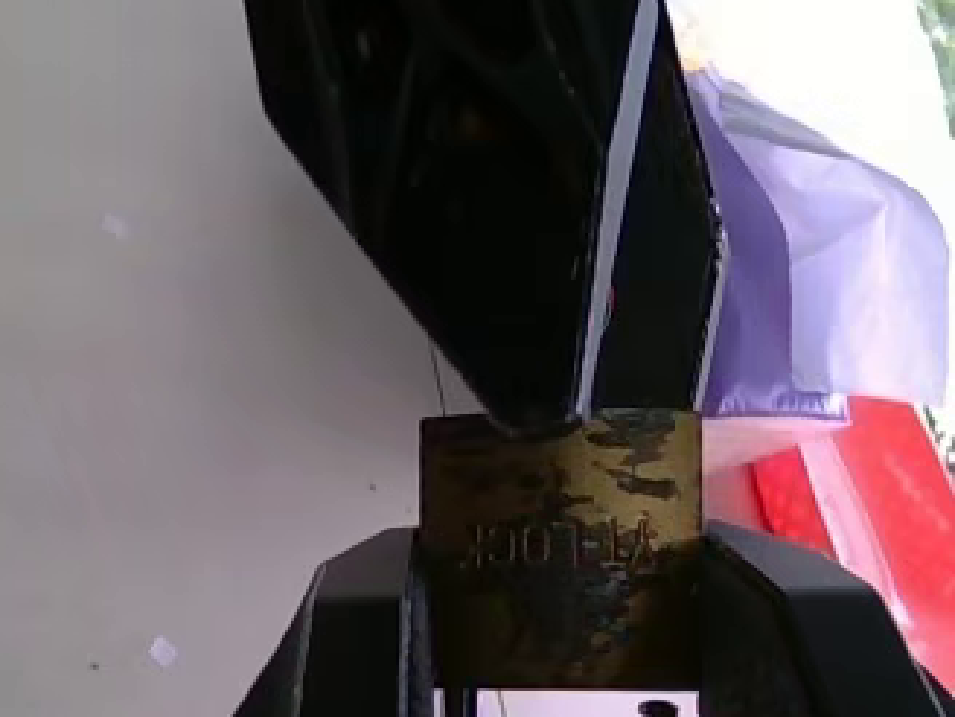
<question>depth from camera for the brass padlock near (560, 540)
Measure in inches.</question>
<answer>4 in</answer>
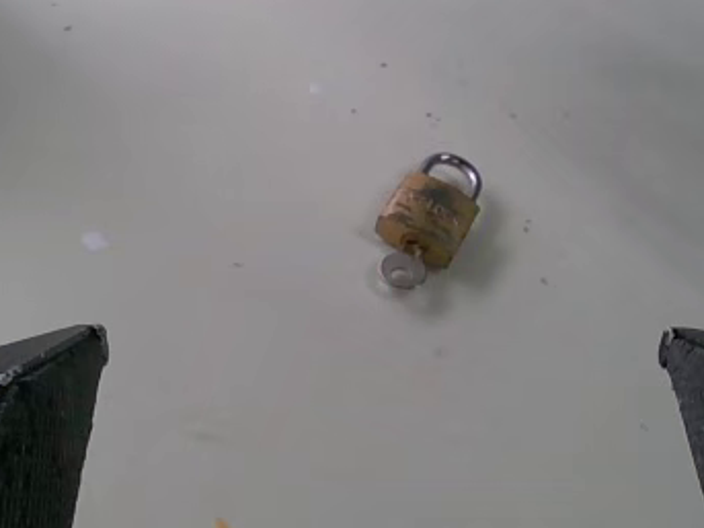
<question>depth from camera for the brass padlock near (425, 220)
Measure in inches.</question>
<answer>9 in</answer>
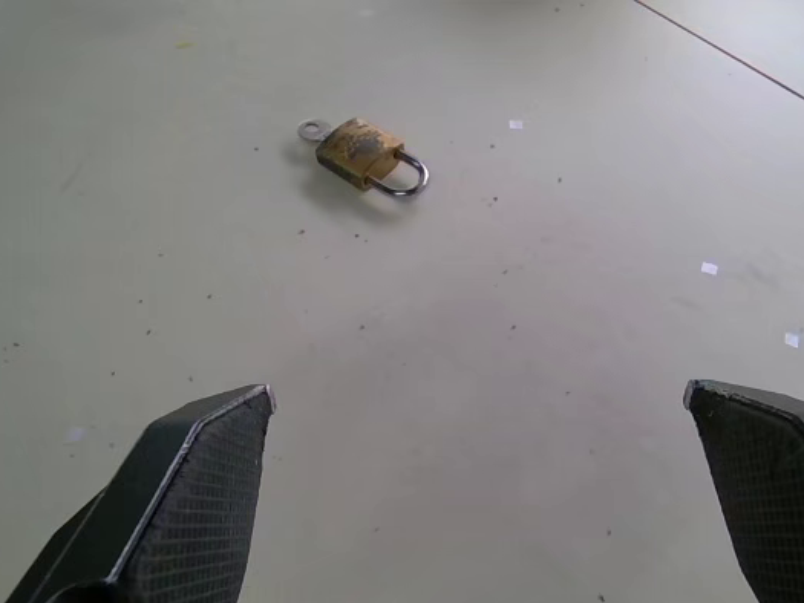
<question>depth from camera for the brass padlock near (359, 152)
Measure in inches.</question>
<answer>9 in</answer>
